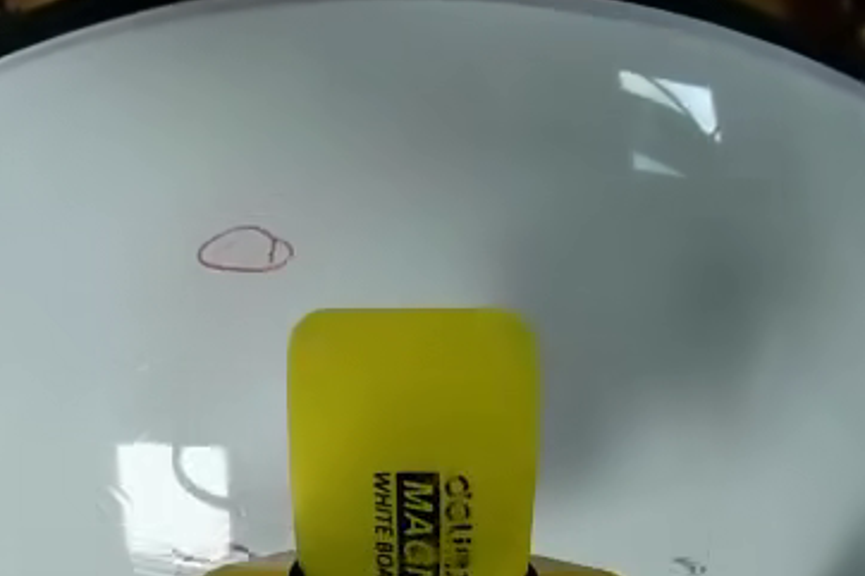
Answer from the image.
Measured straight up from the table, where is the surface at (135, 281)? 0.0 cm
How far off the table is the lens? 22.4 cm
